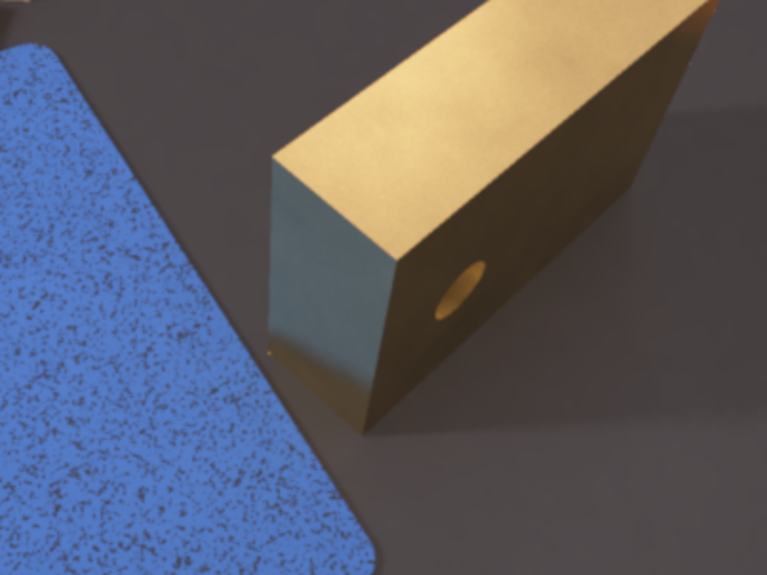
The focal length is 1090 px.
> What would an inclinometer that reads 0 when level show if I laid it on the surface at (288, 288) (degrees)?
90
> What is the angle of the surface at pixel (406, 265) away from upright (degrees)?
1
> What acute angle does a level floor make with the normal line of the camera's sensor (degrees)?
57
